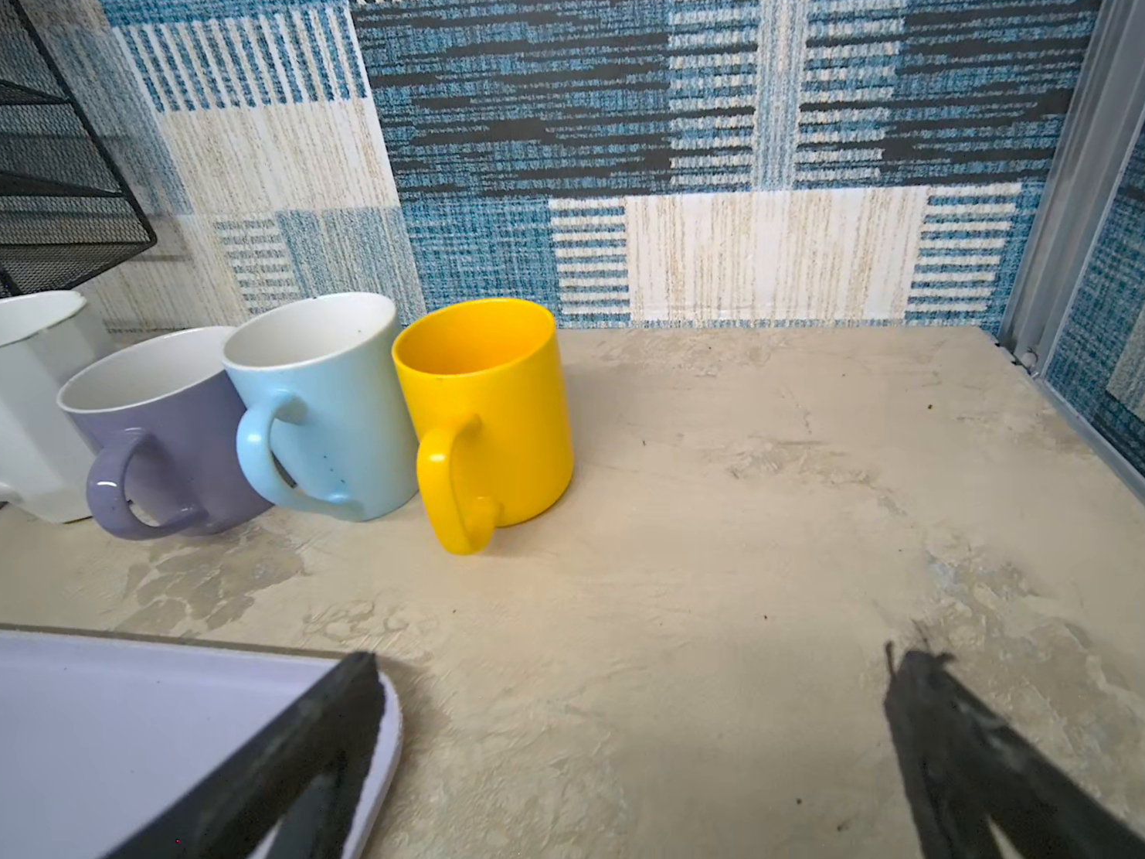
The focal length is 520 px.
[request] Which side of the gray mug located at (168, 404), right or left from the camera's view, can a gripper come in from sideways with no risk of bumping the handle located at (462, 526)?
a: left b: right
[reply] a
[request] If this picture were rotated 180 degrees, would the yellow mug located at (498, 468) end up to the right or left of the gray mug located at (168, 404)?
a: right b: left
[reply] b
